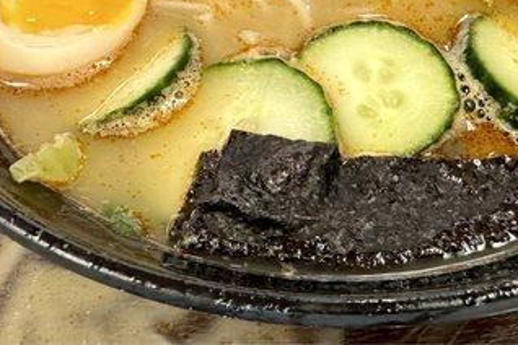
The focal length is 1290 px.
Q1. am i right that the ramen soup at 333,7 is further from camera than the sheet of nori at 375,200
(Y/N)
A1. Y.

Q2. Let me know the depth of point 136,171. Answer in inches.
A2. Approximately 11.2 in.

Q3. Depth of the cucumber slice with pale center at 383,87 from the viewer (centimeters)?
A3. Approximately 29.6 cm.

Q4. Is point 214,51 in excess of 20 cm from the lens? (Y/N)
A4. Y.

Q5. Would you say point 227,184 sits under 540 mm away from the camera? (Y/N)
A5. Y.

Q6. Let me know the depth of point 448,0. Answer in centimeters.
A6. Approximately 32.5 cm.

